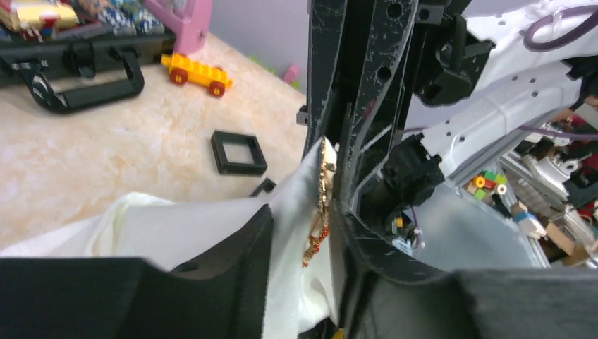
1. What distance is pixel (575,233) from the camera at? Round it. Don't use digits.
Two hundred sixty-nine centimetres
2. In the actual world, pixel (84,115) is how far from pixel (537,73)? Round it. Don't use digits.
Fifty-eight centimetres
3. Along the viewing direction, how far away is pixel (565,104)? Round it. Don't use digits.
Thirty-nine centimetres
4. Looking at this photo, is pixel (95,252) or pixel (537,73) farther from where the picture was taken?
Pixel (537,73)
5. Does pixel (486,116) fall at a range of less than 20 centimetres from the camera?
No
